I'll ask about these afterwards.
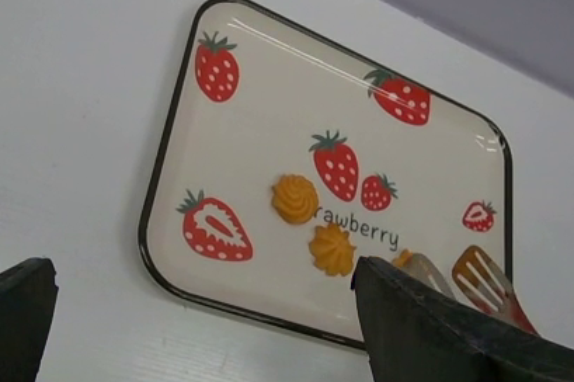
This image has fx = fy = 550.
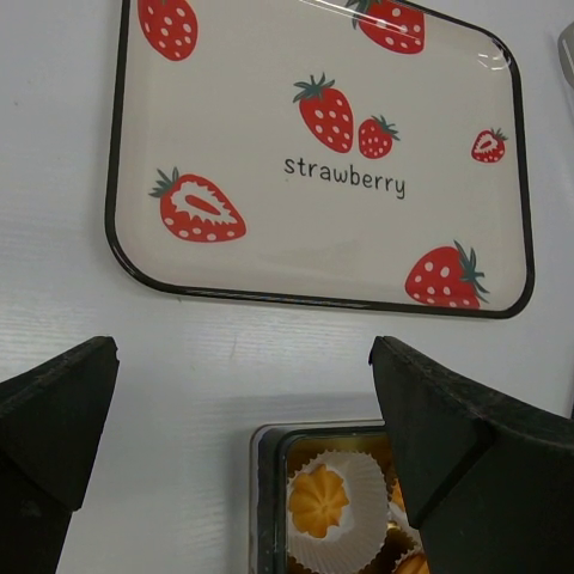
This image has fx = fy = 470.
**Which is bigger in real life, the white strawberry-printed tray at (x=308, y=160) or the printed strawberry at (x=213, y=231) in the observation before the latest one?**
The white strawberry-printed tray

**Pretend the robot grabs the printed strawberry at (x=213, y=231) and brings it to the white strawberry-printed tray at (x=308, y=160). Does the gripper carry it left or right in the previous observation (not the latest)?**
Right

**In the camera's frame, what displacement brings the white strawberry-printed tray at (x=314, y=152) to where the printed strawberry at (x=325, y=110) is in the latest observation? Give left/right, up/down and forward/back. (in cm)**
Right: 1.0 cm / up: 3.6 cm / forward: 0.9 cm

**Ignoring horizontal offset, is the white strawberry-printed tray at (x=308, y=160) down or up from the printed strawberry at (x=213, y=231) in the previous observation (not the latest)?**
Up

